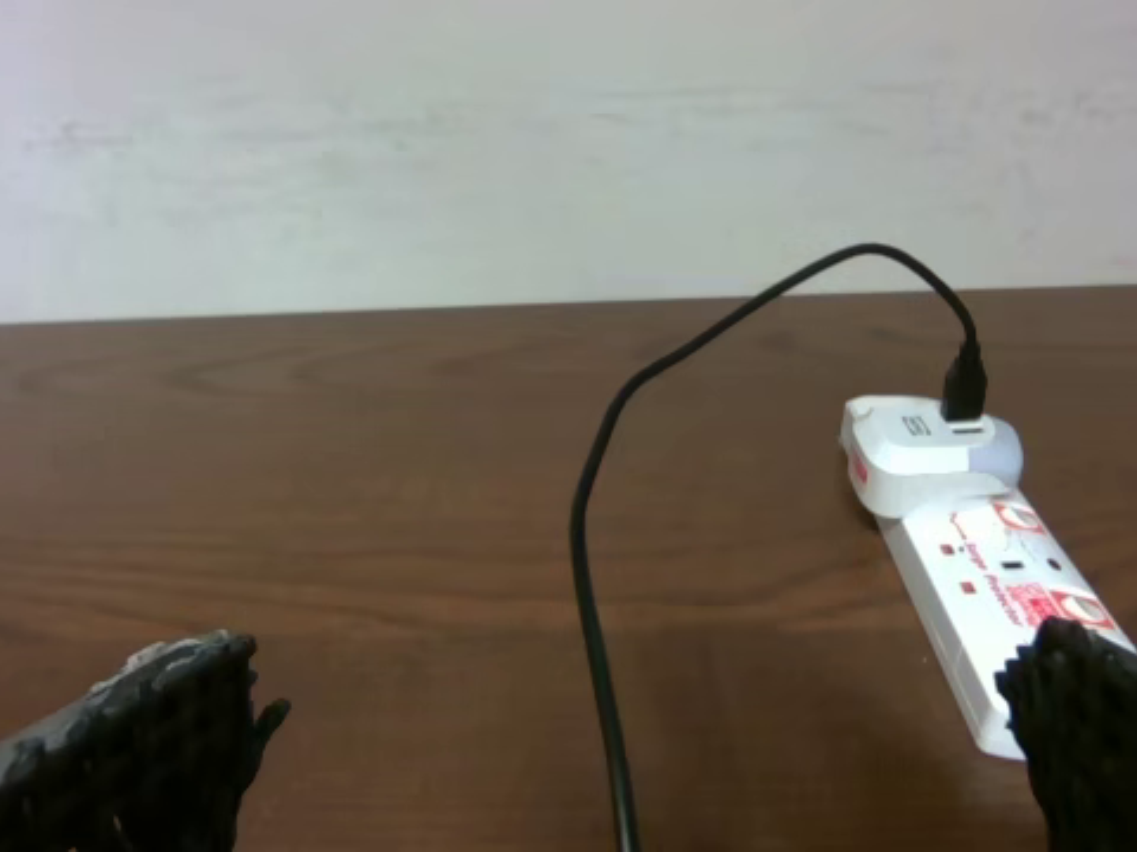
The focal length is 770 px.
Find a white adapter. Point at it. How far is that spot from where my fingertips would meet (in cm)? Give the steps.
Where the fingertips would meet: pixel (616, 704), depth ~ 9.5 cm
White adapter: pixel (991, 576), depth ~ 29.7 cm
Ahead = object depth - fingertip depth = 29.7 - 9.5 = 20.2 cm
Right of the fingertips ~ 14.5 cm
Down from the fingertips ~ 2.5 cm
Distance = sqrt(ahead**2 + right**2 + down**2) = sqrt(20.2**2 + 14.5**2 + 2.5**2) = 25.0 cm
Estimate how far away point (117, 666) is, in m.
0.319
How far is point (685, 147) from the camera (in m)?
0.555
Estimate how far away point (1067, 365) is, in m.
0.484
